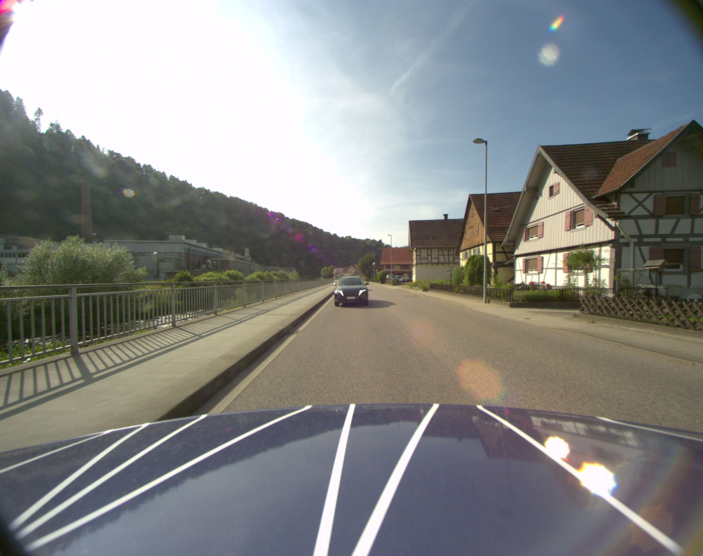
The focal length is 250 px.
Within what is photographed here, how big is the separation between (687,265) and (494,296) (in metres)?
8.63

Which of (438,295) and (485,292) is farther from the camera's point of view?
(438,295)

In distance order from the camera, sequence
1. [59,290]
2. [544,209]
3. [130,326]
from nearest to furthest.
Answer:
1. [130,326]
2. [544,209]
3. [59,290]

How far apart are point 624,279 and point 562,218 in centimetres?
517

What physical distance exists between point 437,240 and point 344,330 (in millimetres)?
33129

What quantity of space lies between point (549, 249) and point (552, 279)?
6.53ft

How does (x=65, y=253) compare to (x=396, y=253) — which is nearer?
(x=65, y=253)

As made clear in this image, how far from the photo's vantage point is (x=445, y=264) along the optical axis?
36.7 meters

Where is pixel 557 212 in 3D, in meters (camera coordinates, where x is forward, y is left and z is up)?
(15.53, -12.86, 4.31)

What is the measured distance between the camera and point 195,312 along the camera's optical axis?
7711mm

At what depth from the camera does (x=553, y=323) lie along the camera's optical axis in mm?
7780

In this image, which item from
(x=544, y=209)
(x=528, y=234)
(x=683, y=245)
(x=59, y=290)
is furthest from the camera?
(x=59, y=290)

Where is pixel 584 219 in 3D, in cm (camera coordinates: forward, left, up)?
(1364, -1278, 338)

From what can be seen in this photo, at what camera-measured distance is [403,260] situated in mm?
71573

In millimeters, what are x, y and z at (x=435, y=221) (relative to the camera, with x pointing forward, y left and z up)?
(40247, -13528, 9695)

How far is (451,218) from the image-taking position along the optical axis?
4008cm

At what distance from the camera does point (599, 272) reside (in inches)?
417

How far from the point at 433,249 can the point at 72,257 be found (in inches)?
1822

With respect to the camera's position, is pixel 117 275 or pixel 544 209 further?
pixel 117 275

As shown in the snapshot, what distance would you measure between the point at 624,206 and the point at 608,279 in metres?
3.44

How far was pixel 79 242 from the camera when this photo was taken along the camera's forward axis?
110 ft

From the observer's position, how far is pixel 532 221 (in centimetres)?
1813

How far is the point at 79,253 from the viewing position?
3010 centimetres
